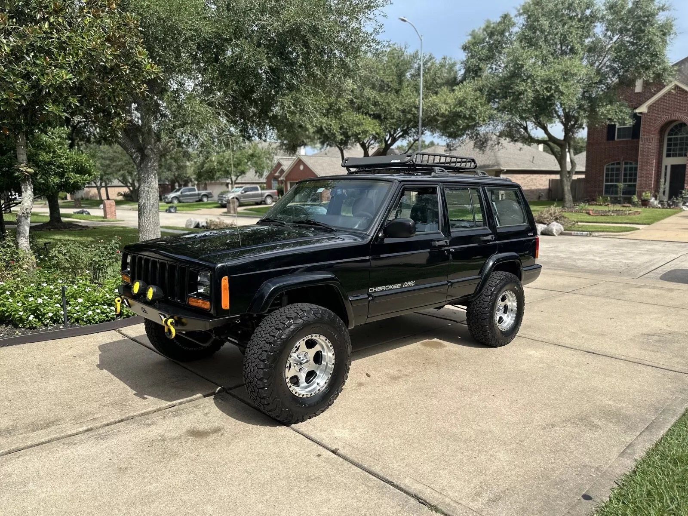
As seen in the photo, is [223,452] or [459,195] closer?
[223,452]

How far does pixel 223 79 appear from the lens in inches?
405

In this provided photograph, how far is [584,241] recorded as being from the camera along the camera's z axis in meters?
15.9

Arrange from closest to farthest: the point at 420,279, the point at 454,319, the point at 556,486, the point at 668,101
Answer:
the point at 556,486, the point at 420,279, the point at 454,319, the point at 668,101

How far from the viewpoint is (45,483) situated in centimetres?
313

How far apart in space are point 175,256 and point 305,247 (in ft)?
3.27

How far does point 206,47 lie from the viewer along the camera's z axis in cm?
1006

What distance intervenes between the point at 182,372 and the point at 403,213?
8.44ft

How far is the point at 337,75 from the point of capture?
11570 millimetres

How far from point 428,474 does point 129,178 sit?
5587 centimetres

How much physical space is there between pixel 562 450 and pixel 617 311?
4.49m

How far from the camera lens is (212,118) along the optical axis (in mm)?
9789

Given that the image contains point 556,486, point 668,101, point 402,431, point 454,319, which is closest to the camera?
point 556,486

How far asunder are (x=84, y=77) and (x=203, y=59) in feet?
13.4

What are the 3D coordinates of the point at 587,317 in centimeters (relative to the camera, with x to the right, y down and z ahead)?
(323, 80, 696)

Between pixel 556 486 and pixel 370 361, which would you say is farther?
pixel 370 361

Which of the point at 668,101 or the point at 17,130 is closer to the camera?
the point at 17,130

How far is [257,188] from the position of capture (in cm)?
4491

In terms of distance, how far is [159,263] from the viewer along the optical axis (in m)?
4.23

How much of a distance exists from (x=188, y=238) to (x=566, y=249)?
1204cm

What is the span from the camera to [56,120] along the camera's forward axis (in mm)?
6914

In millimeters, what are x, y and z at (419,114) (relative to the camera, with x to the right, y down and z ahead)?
(3535, -6679, 24406)

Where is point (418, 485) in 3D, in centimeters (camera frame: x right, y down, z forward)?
(44, 135, 312)
